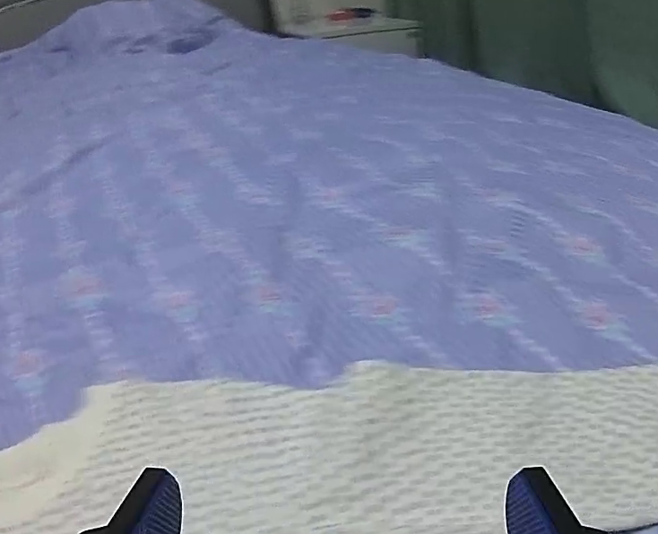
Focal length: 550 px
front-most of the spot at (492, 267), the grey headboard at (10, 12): The spot at (492, 267).
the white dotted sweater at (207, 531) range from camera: 20.5 cm.
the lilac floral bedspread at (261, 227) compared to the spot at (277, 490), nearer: The spot at (277, 490).
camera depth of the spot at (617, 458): 21.6 cm.
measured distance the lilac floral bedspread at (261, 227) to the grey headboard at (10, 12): 157.9 cm.
